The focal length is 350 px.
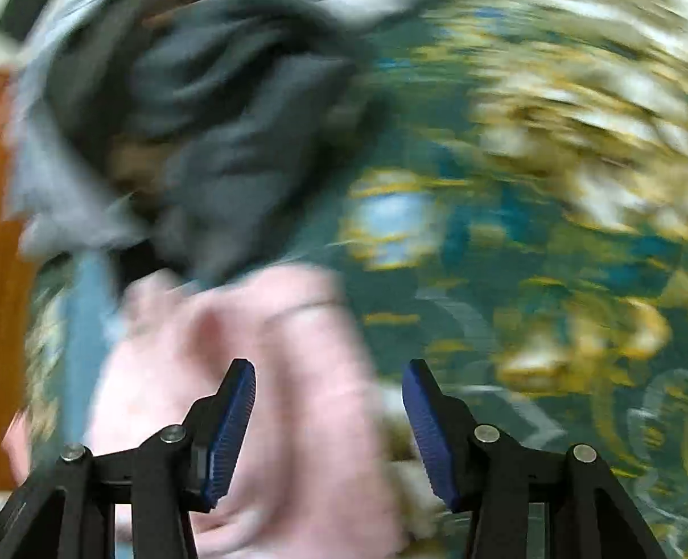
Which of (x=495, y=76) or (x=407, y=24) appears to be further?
(x=407, y=24)

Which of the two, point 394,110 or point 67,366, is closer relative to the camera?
point 394,110

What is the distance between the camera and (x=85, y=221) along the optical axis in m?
0.24

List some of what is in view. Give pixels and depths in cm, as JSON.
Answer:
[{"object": "patterned cover", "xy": [584, 227], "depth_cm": 17.2}]

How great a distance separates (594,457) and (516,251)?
149mm

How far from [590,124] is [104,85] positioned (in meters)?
0.36

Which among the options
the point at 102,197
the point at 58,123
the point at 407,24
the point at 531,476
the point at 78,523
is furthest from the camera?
the point at 407,24

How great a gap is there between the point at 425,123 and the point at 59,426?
0.75 m

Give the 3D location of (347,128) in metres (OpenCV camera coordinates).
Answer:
(0.004, -0.131, 0.284)

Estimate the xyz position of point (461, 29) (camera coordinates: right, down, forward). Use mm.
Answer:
(117, -239, 260)

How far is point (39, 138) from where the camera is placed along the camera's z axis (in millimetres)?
184

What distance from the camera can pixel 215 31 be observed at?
18.3cm

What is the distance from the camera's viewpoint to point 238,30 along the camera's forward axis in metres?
0.19

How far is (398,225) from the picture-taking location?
0.779 feet

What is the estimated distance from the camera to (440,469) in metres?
0.07

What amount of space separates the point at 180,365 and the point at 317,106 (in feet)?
0.60

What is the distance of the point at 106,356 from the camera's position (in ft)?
1.28

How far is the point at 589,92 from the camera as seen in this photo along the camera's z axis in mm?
186
